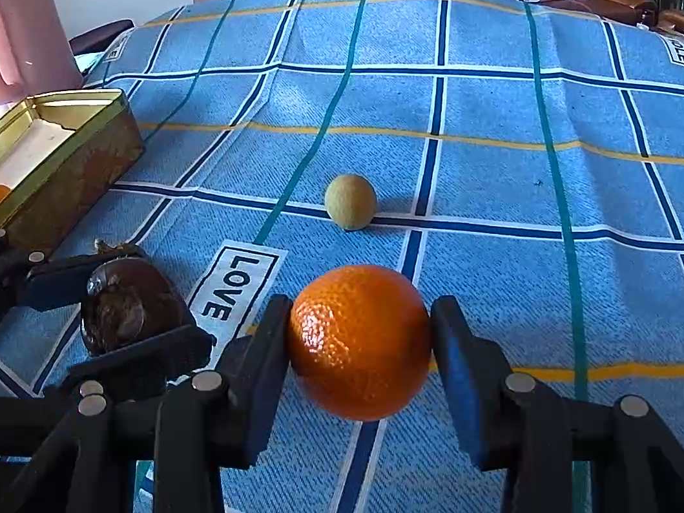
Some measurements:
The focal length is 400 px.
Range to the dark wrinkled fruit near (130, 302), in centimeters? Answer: It's about 11.5 cm away.
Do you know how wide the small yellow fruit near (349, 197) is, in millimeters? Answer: 26 mm wide.
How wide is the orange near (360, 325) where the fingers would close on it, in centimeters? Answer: My estimate is 3.8 cm.
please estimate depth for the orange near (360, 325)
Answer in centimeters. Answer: About 9.5 cm.
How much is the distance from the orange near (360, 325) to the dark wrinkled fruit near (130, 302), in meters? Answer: Roughly 0.080 m in a straight line.
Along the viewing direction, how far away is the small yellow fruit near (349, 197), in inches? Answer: 7.6 in.
